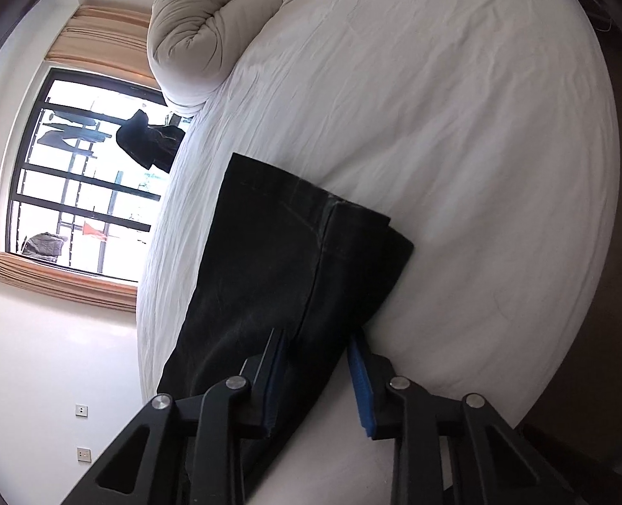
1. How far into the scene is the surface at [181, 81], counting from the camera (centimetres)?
It's 67.7 cm away.
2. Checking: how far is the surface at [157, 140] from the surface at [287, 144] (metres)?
Straight line: 1.930 m.
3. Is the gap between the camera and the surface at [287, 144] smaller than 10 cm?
nope
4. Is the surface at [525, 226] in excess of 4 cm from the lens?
yep
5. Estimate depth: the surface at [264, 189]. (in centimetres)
Its depth is about 19.8 cm.
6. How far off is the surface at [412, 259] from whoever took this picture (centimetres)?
11.0 cm from the camera.
